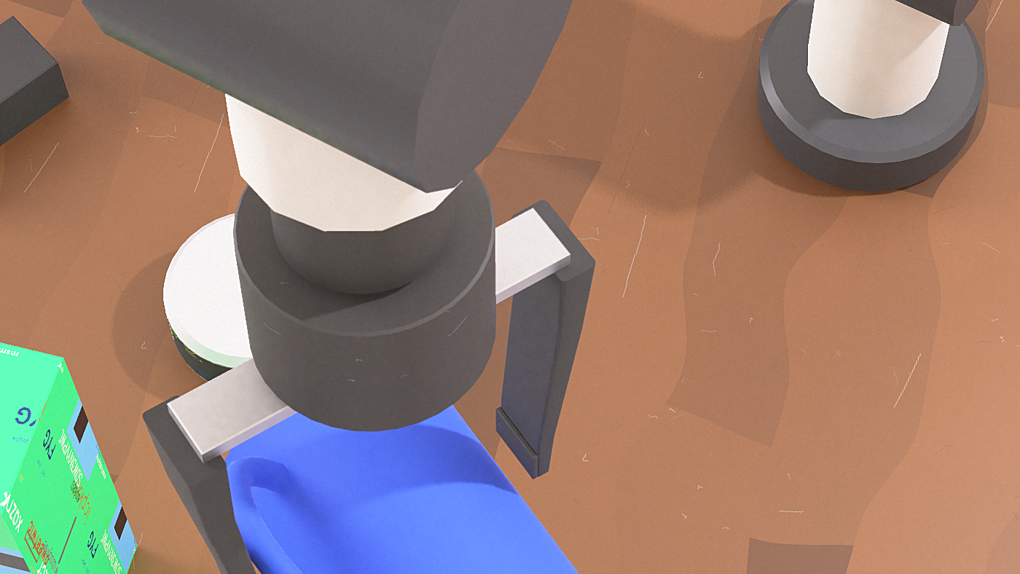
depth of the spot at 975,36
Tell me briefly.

1.28 m.

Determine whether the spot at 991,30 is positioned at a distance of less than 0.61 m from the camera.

no

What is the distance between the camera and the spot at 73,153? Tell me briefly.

Roughly 1.30 m.

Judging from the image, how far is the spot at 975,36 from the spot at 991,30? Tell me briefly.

Roughly 0.04 m.

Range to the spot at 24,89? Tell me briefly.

1.28 m.

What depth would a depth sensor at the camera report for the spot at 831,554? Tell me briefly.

Around 1.19 m.

